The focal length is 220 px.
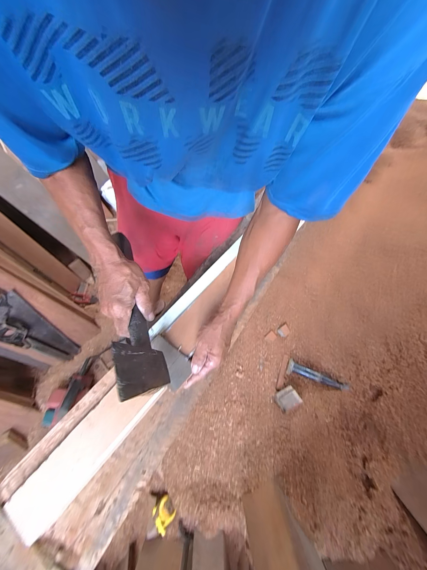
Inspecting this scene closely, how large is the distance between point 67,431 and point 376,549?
2.011 ft

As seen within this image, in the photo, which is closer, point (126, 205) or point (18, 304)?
point (126, 205)

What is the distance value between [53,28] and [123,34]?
0.06 m

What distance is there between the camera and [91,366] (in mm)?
978

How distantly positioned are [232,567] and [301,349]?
0.58 metres

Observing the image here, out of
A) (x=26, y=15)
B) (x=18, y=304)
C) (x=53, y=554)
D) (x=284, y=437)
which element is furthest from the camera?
(x=18, y=304)

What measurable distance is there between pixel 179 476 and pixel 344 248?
95.5cm

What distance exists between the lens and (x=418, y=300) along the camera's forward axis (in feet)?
2.14

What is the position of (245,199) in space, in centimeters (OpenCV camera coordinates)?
(7.3, -19.3, 49.9)

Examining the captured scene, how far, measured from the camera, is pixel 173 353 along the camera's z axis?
17.00 inches

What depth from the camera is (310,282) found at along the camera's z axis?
81.6 centimetres

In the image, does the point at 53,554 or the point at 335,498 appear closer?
the point at 53,554

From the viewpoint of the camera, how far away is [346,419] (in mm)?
606

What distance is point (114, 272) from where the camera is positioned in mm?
355

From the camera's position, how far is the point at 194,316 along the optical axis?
1.569 ft

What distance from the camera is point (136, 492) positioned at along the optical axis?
384 millimetres

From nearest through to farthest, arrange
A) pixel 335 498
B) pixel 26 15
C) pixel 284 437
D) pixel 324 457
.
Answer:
pixel 26 15, pixel 335 498, pixel 324 457, pixel 284 437

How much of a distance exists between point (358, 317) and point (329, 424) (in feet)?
1.09

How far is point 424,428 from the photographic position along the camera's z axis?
19.73 inches

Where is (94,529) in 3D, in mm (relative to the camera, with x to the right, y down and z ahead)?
(-194, 398, 360)

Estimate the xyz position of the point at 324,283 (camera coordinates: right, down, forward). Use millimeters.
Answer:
(408, -5, 813)

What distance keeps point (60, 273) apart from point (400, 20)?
1327 mm

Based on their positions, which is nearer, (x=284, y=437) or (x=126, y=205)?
(x=126, y=205)
